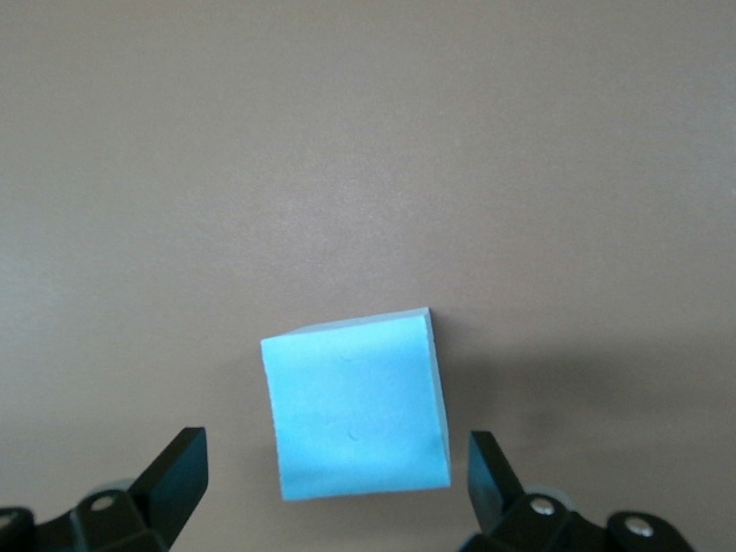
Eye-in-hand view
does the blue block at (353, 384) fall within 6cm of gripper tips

yep

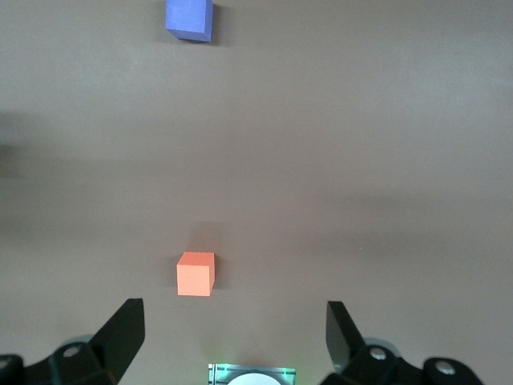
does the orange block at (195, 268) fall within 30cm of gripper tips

nope

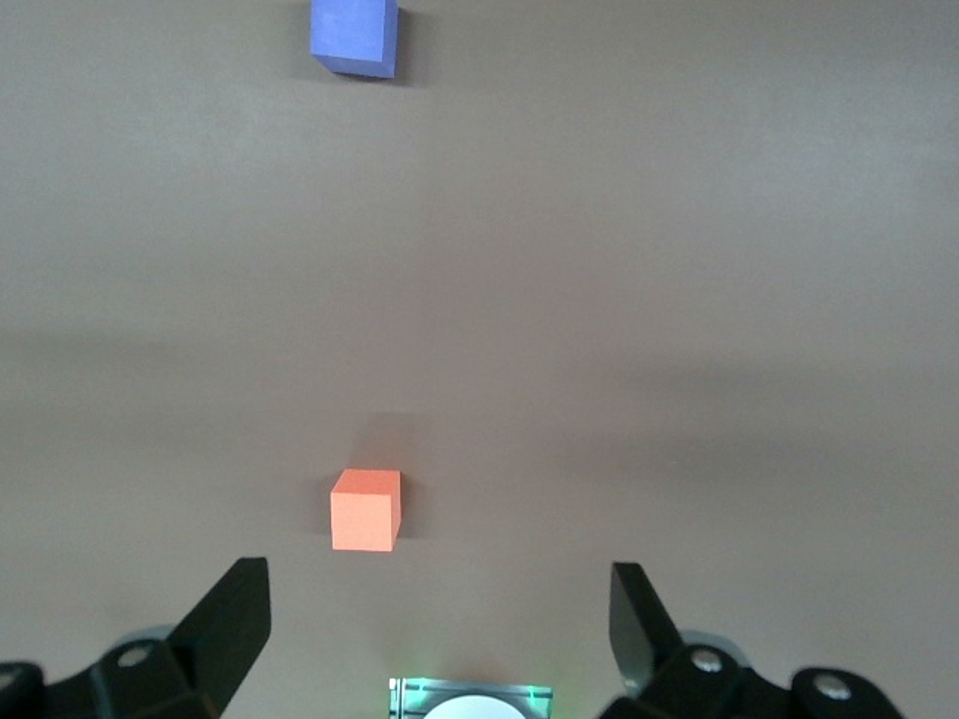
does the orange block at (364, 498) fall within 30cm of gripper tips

nope

